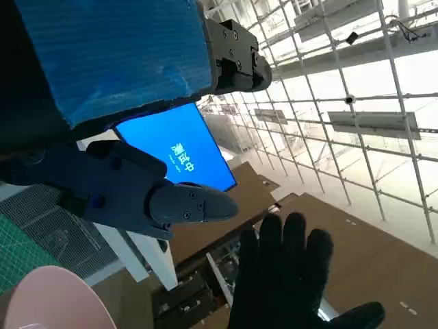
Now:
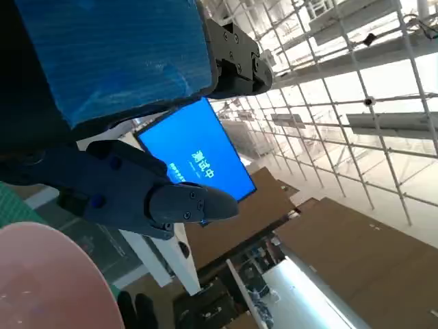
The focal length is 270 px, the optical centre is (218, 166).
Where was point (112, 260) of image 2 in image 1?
[87, 254]
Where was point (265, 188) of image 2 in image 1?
[246, 182]
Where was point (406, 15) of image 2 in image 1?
[387, 16]
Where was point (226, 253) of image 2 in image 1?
[206, 248]
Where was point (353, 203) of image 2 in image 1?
[331, 199]
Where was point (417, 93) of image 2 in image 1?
[395, 93]
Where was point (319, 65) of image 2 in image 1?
[303, 62]
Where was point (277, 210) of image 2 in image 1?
[258, 205]
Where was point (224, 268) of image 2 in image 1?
[204, 262]
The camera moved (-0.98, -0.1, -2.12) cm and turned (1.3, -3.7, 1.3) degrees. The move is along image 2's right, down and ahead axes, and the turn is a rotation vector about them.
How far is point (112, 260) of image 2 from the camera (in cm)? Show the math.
Same point in image 1: (87, 254)
Lens distortion: small
Without the rotation = (87, 254) rotated by (-1.3, 3.7, -1.3) degrees = (109, 261)
Disparity in x = 109 - 112 = -3 px, too small to triangulate
Depth by eye ≈ 134.8 cm
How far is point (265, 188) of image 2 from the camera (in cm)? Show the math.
Same point in image 1: (246, 182)
Lens distortion: small
Without the rotation = (246, 182) rotated by (-1.3, 3.7, -1.3) degrees = (264, 187)
Disparity in x = 264 - 265 = -1 px, too small to triangulate
Depth by eye ≈ 409.6 cm
